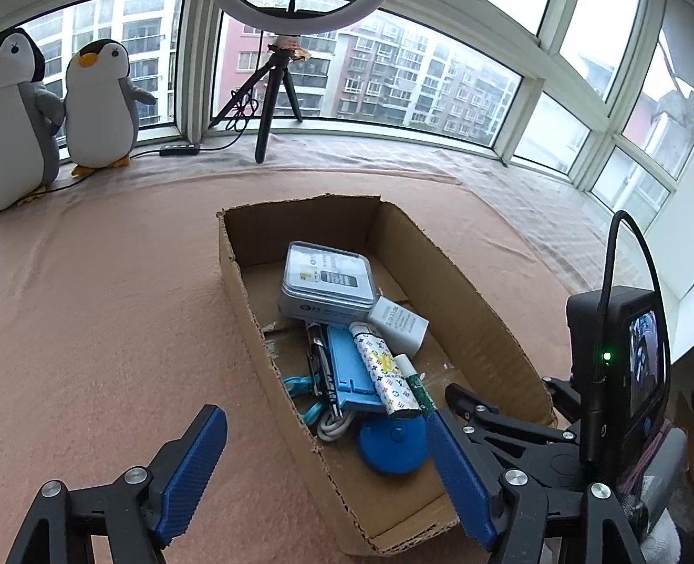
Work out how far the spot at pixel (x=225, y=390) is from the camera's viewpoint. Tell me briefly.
Estimated at 20.3 centimetres.
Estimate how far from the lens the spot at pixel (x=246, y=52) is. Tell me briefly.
About 46.7 centimetres from the camera.
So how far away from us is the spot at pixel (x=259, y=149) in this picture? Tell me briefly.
The camera is 46.6 centimetres from the spot at pixel (x=259, y=149).
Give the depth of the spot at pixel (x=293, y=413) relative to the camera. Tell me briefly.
About 14.2 centimetres from the camera.
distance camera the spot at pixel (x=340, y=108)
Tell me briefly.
Around 66.0 centimetres.
